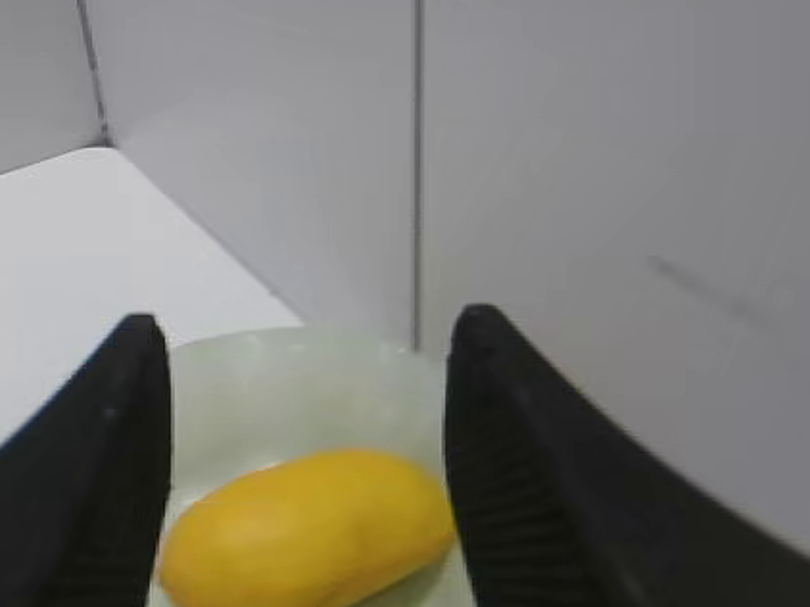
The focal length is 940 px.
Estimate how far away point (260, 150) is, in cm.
53.9
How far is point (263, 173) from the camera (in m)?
0.547
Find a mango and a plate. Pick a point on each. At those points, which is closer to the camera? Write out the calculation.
Mango: pixel (302, 542), depth ≈ 36.7 cm
Plate: pixel (281, 387), depth ≈ 46.6 cm
Depths: 36.7 < 46.6
Closer: mango
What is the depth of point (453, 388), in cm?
11.6
